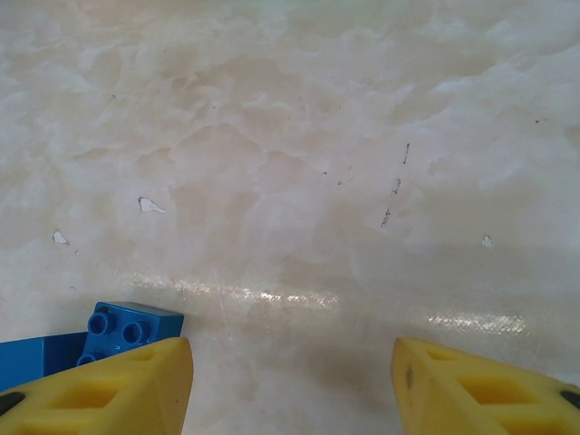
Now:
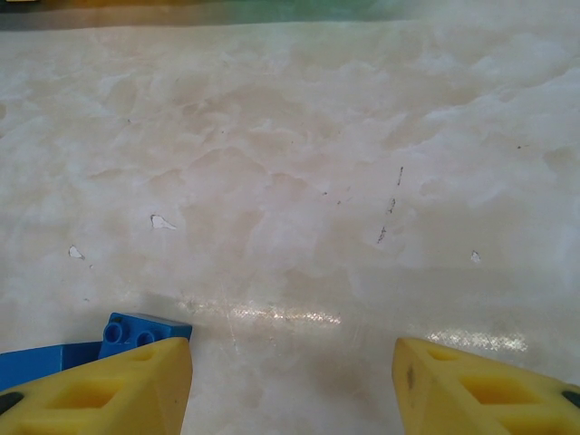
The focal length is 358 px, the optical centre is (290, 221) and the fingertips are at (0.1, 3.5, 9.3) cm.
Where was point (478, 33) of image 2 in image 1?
out of view
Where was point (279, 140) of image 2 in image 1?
[275, 116]
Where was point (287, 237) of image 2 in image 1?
[284, 221]
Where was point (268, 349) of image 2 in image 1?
[264, 339]
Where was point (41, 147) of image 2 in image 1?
[21, 125]
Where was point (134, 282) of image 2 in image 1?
[122, 269]
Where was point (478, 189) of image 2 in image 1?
[492, 168]
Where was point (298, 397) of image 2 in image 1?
[296, 390]
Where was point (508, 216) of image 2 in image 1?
[524, 197]
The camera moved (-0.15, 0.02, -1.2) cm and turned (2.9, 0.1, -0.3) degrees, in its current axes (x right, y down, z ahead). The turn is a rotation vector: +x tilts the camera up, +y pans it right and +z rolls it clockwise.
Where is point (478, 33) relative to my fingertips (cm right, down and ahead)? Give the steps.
Match in image 1: out of view, so can't triangulate
Estimated depth: about 17.9 cm
Right of the camera: about 9.6 cm
Down from the camera: about -9.5 cm
Offset = (right, down, depth) - fingertips = (9.6, -9.5, 17.9) - (0.1, 3.5, 9.3) = (9.5, -13.0, 8.6) cm
Between the fingers? no
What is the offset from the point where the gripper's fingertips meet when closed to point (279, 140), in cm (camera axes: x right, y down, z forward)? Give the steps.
Match in image 1: (275, 116)
Lens distortion: small
Without the rotation = (275, 116) rotated by (-2.9, -0.1, 0.3) degrees = (275, 135)
Parallax in y = 135 - 140 = -5 px, too small to triangulate
Estimated depth: about 18.6 cm
Right of the camera = (x - centre x) * depth / focal length = (279 - 290) * 18.6 / 358 = -0.6 cm
Down from the camera = (y - centre y) * depth / focal length = (140 - 221) * 18.6 / 358 = -4.2 cm
Offset = (right, down, depth) - fingertips = (-0.6, -4.2, 18.6) - (0.1, 3.5, 9.3) = (-0.7, -7.7, 9.3) cm
Between the fingers? no
